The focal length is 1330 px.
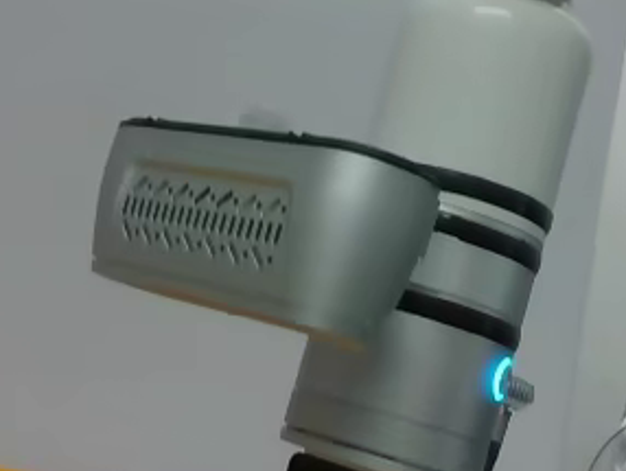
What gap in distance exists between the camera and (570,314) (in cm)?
79.1

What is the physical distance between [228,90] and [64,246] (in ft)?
0.462

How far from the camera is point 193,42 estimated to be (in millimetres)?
809

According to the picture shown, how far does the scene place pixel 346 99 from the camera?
2.626 feet

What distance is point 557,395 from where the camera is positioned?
2.607 feet

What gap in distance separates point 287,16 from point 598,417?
1.757 m

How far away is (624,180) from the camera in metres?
2.346

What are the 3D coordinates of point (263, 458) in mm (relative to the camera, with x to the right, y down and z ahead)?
(-30, 136, 811)

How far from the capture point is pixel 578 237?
78.9 cm

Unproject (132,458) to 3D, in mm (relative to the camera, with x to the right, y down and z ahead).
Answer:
(-111, 138, 820)

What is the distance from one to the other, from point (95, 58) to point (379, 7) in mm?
177

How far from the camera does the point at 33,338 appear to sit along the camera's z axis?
0.824m

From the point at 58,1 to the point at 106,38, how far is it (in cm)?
3.8

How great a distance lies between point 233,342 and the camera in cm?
81.2

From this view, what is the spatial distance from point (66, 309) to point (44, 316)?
0.048 feet

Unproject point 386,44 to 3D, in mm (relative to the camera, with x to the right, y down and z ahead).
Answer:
(43, -114, 797)

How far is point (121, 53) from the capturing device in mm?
813
